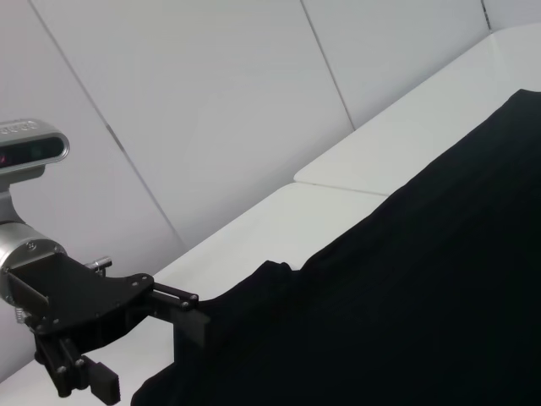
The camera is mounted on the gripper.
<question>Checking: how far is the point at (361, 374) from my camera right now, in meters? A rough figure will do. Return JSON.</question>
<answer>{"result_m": 0.41}</answer>
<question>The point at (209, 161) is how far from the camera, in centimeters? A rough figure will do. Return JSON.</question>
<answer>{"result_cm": 88}</answer>
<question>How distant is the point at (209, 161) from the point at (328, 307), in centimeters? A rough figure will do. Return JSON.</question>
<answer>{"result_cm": 44}</answer>
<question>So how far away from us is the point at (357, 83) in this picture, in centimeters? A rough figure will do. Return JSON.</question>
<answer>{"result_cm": 97}</answer>
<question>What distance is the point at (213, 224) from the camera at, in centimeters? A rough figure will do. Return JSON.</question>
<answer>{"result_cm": 90}</answer>
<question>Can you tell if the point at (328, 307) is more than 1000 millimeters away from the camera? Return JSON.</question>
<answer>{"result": false}</answer>
